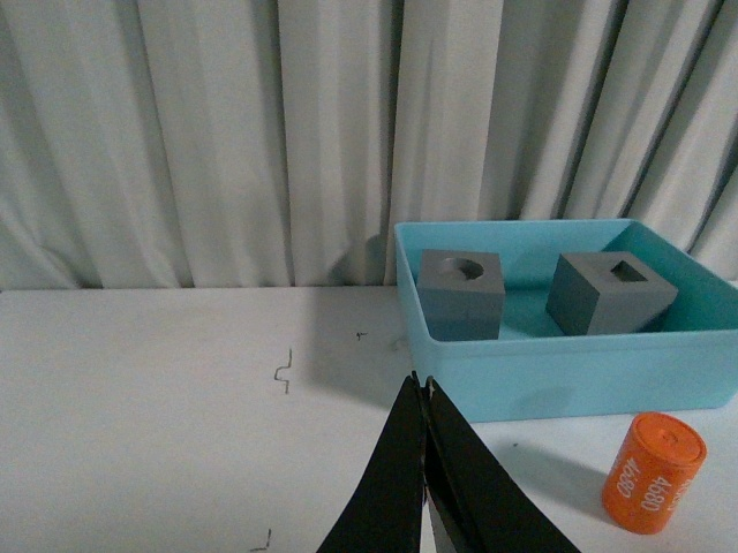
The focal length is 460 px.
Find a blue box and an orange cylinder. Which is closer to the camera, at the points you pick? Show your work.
Blue box: pixel (534, 373), depth: about 39.2 cm
Orange cylinder: pixel (662, 454), depth: about 30.4 cm
Depths: 30.4 < 39.2
Closer: orange cylinder
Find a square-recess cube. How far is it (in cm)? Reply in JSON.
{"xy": [605, 293], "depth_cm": 46.7}
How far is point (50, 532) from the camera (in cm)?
34.0
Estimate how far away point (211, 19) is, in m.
0.446
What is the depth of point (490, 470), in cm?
7.1
